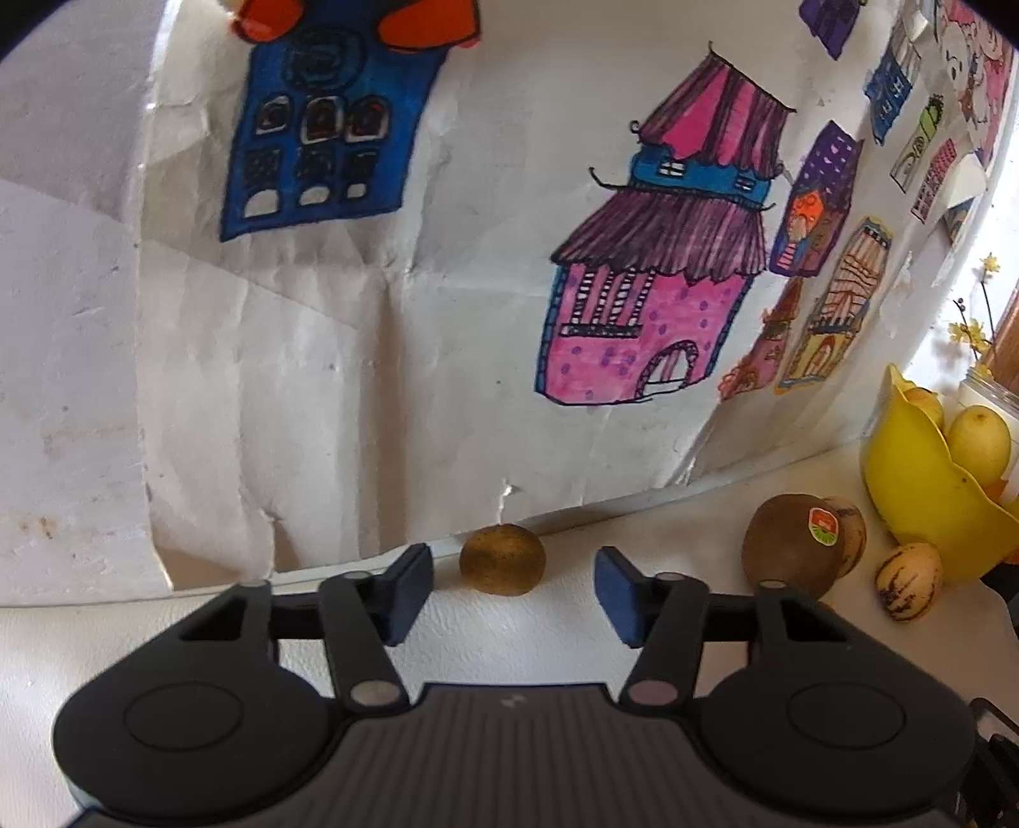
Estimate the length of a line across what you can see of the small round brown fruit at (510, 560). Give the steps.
Real size: about 3.1 cm
Opposite edges: (458, 560), (546, 560)
Size in the image = 546 - 458 = 88 px
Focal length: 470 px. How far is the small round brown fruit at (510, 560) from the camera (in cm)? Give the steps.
Depth = focal length * real size / size in the image = 470 * 3.1 / 88 = 16.6 cm
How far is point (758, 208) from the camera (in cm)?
11.9
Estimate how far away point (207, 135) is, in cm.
5.7
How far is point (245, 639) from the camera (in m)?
0.067
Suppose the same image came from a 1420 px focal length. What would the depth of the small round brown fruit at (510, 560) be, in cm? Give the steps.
Depth = focal length * real size / size in the image = 1420 * 3.1 / 88 = 50.0 cm
